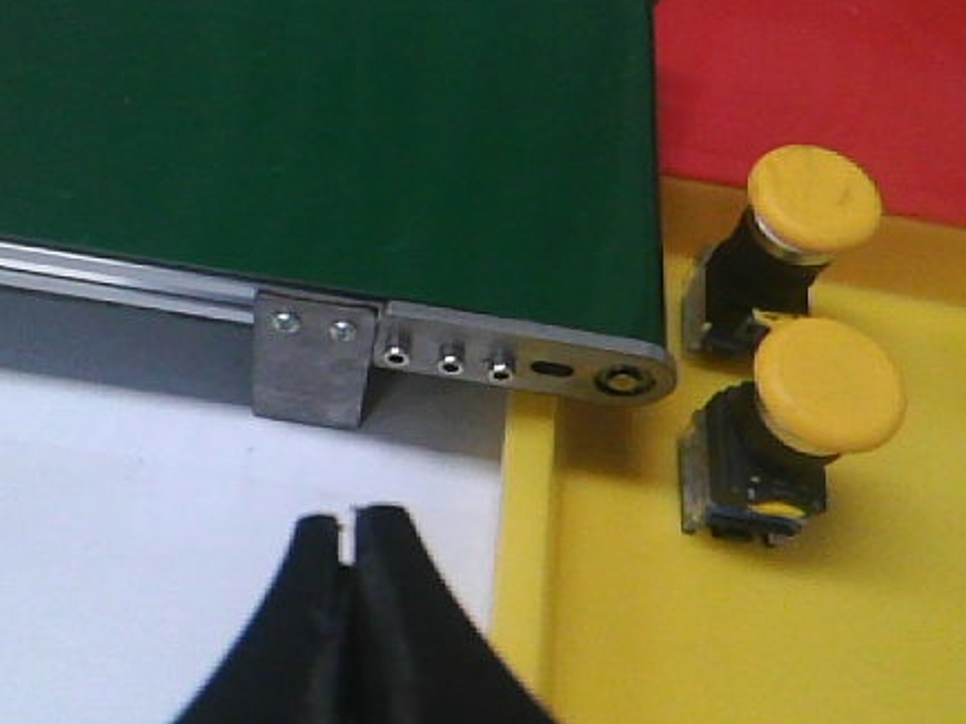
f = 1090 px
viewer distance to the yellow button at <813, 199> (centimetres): 31.2
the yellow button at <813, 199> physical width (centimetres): 3.7
